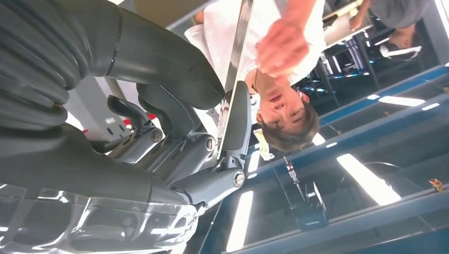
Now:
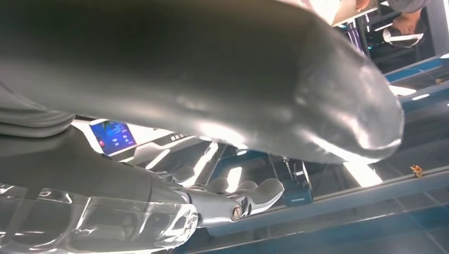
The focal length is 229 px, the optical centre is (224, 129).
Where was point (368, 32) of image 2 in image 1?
[369, 46]
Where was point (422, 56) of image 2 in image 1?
[426, 66]
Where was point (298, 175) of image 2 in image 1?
[311, 196]
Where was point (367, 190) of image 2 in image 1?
[386, 208]
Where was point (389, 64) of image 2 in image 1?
[394, 76]
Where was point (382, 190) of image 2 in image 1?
[402, 207]
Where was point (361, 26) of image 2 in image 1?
[360, 42]
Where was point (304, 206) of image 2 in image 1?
[320, 229]
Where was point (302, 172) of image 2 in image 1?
[314, 193]
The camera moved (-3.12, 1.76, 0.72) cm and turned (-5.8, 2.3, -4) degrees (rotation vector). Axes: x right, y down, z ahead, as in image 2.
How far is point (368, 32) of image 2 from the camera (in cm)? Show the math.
Match in image 1: (369, 46)
Lens distortion: small
Without the rotation = (369, 46) rotated by (5.8, -2.3, 4) degrees = (368, 32)
Shift in x = 368 - 368 = 0 px, too small to triangulate
Depth ≈ 511.4 cm
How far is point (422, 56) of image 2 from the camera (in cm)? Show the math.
Match in image 1: (426, 66)
Lens distortion: small
Without the rotation = (426, 66) rotated by (5.8, -2.3, 4) degrees = (420, 57)
Shift in x = 420 - 422 = -2 px, too small to triangulate
Depth ≈ 486.4 cm
